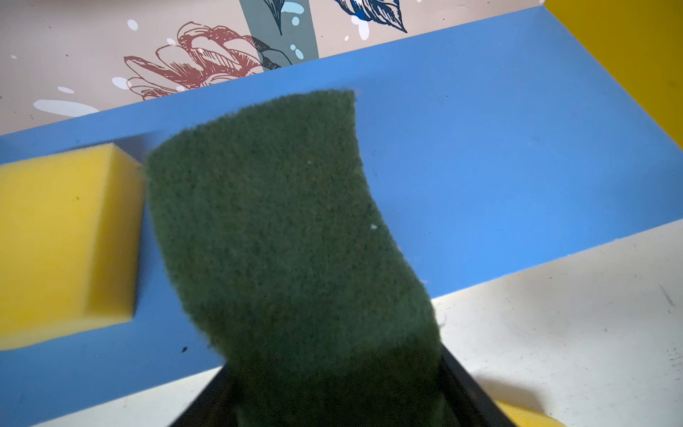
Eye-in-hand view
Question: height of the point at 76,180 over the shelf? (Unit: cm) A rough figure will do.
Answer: 3

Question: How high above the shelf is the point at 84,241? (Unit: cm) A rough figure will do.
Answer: 3

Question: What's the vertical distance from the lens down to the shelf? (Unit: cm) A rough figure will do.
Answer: 15

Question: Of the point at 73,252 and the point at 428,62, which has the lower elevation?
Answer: point at 428,62

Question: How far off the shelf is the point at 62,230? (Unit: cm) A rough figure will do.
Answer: 3

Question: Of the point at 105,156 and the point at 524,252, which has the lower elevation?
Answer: point at 524,252

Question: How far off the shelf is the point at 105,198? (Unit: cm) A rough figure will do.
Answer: 3

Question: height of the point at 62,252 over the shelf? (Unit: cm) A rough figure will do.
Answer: 3

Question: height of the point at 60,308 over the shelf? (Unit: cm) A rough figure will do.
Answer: 3

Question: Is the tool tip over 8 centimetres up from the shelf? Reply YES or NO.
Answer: NO

